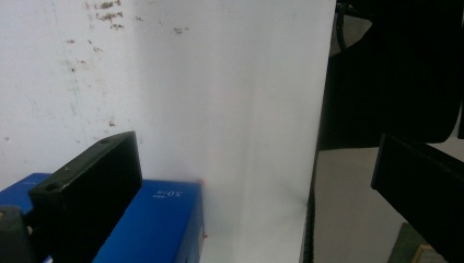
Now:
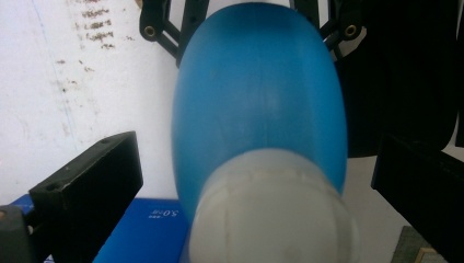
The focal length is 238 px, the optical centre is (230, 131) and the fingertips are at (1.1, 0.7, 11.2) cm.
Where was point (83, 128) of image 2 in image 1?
[91, 109]
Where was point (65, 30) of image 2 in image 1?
[75, 9]
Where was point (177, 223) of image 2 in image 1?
[182, 203]
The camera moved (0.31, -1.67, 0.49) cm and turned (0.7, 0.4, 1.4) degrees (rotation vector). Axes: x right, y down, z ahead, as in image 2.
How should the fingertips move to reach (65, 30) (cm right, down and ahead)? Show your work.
Same point in image 1: (75, 9)
Lens distortion: small
Corrected for the turn = (75, 9) rotated by (-0.7, -0.4, -1.4) degrees = (71, 16)
Shift in y = 16 - 30 = -14 px
Pixels from centre = 16 - 131 = -115 px
Depth = (focal length * move down - pixels from centre * move ahead) / shift = (238 * (-1.67) - (-115) * 0.49) / (-14) = (-397.46 - (-56.35)) / (-14) = -341.11 / (-14) = 24.4 cm
Right of the camera ~ -17.2 cm
Down from the camera ~ -10.5 cm
From the fingertips = (right, down, depth) - fingertips = (-17.2, -10.5, 24.4) - (1.1, 0.7, 11.2) = (-18.3, -11.2, 13.2) cm
Between the fingers? no
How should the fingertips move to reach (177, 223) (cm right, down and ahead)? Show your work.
Same point in image 1: (182, 203)
Lens distortion: small
Corrected for the turn = (182, 203) rotated by (-0.7, -0.4, -1.4) degrees = (182, 207)
Shift in y = 207 - 223 = -16 px
Pixels from centre = 207 - 131 = 76 px
Depth = (focal length * move down - pixels from centre * move ahead) / shift = (238 * (-1.67) - 76 * 0.49) / (-16) = (-397.46 - 37.24) / (-16) = -434.7 / (-16) = 27.2 cm
Right of the camera = (x - centre x) * depth / focal length = (177 - 230) * 27.2 / 238 = -6.1 cm
Down from the camera = (y - centre y) * depth / focal length = (223 - 131) * 27.2 / 238 = 10.5 cm
From the fingertips = (right, down, depth) - fingertips = (-6.1, 10.5, 27.2) - (1.1, 0.7, 11.2) = (-7.2, 9.8, 16.0) cm
Between the fingers? no
